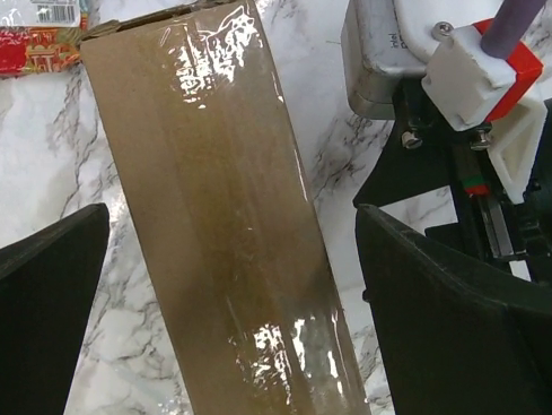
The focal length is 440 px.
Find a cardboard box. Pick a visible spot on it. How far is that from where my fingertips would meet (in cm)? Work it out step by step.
Where the fingertips would meet: at (230, 215), depth ≈ 14.9 cm
Cardboard box: at (184, 79), depth ≈ 14.5 cm
Forward = object depth - fingertip depth = 14.5 - 14.9 = -0.4 cm
Right of the fingertips ≈ -1.5 cm
Down from the fingertips ≈ -4.5 cm
Distance = √(forward² + right² + down²) = √((-0.4)² + (-1.5)² + (-4.5)²) = 4.8 cm
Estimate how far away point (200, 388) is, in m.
0.15
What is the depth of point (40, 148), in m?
0.32
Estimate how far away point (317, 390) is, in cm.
15.7
